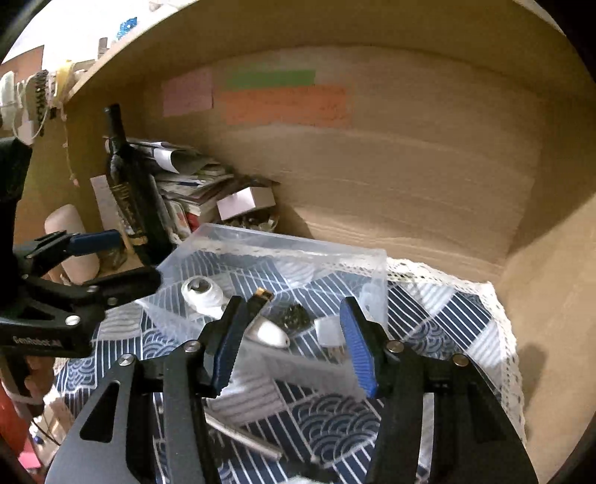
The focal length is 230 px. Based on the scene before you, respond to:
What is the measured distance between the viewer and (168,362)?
0.07 metres

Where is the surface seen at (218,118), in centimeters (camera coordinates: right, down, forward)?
(-13.4, -23.0, 35.0)

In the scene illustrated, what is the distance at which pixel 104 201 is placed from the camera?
348 millimetres

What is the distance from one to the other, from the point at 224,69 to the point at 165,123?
0.642 ft

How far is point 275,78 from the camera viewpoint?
276 mm

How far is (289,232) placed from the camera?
42.8 cm

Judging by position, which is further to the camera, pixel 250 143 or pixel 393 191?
pixel 250 143

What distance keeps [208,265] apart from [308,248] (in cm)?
16.4

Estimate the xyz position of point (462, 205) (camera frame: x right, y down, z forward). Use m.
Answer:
(0.252, -0.062, 0.270)

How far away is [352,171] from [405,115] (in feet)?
0.38

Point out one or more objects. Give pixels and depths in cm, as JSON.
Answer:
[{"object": "cloth", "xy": [447, 317], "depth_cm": 25.2}, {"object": "metal rod", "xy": [242, 436], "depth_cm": 15.3}, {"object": "tape roll", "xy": [203, 294], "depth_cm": 25.6}]

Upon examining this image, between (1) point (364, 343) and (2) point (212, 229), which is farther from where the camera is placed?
(2) point (212, 229)

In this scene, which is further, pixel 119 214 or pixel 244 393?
pixel 119 214

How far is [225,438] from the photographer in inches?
6.01

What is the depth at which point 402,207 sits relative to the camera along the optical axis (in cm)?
31.8

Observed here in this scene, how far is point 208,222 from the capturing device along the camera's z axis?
0.36 m

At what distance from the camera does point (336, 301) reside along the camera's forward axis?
0.968 ft

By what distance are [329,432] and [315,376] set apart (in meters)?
0.07
